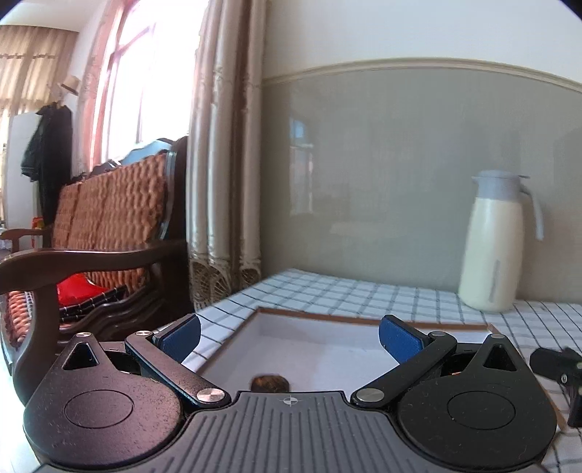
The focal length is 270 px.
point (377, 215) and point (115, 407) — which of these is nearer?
point (115, 407)

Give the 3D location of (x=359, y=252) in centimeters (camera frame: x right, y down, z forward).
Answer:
(16.8, 0.2, 65.0)

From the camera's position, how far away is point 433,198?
0.546m

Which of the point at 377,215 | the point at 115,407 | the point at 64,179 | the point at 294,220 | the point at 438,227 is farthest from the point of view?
the point at 64,179

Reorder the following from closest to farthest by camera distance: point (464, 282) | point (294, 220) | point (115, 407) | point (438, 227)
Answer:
point (115, 407) < point (464, 282) < point (438, 227) < point (294, 220)

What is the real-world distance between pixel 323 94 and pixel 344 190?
0.886 feet

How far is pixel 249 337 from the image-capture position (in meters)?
0.322

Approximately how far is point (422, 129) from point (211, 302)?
2.243 feet

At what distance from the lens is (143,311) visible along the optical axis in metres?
0.681

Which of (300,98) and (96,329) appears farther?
(300,98)

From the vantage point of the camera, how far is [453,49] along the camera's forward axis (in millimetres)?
445

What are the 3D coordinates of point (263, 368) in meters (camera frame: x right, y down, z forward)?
(-0.031, 0.134, 0.293)

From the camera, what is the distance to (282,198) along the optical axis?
0.729m

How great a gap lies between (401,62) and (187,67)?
3.080 feet

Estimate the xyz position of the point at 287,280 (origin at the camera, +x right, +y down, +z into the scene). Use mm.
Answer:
(-6, 67, 622)

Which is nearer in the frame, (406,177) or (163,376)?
(163,376)

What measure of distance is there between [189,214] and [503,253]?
2.439ft

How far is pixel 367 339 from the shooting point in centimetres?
32.8

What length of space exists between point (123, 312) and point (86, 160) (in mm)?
1387

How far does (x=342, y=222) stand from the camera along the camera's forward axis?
2.168 ft

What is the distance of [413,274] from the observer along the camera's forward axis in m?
0.592

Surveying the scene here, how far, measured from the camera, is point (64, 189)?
139.0 cm

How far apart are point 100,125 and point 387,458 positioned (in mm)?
2113
